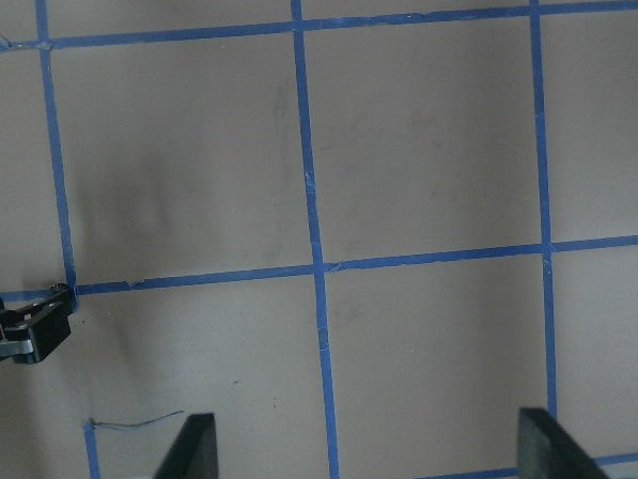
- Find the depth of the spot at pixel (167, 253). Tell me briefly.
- It's roughly 498 mm from the lens.
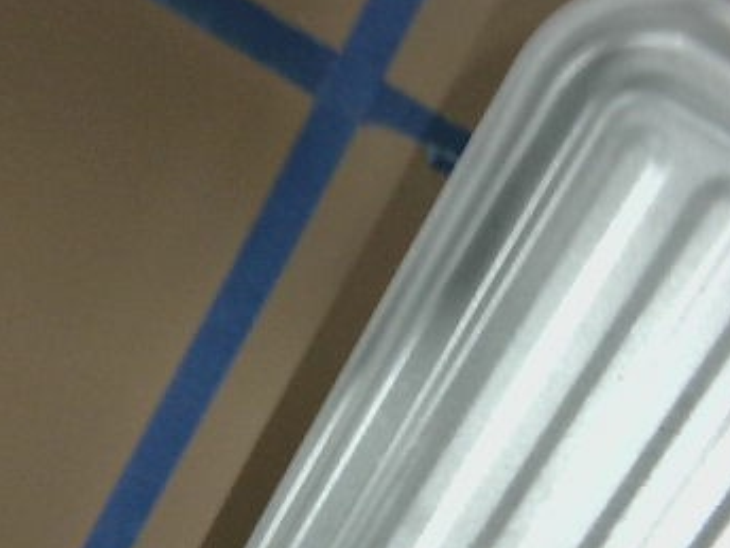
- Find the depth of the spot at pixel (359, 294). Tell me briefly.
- It's roughly 206 mm from the lens.
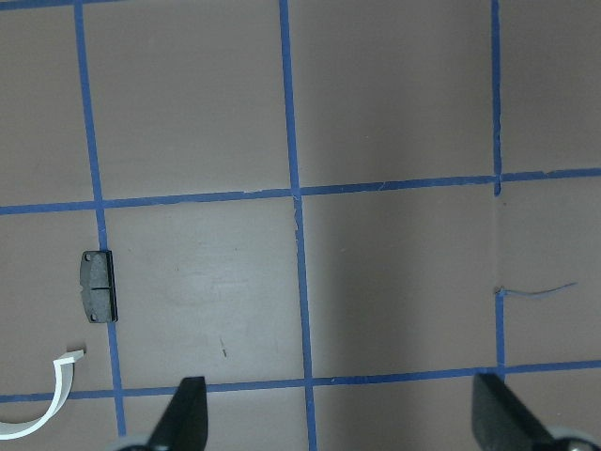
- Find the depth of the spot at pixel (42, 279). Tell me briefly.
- It's roughly 532 mm from the lens.
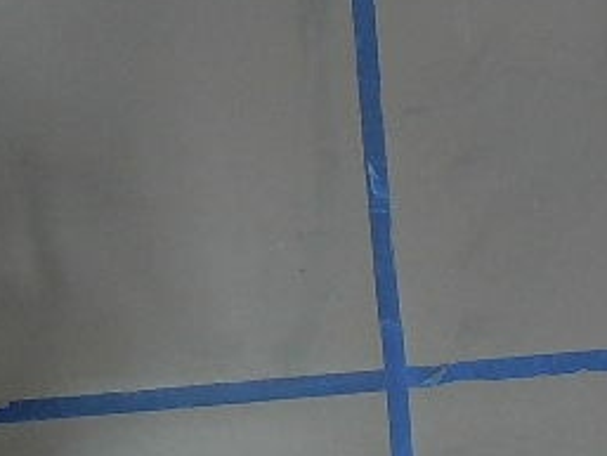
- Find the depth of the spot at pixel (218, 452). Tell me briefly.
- It's roughly 501 mm from the lens.
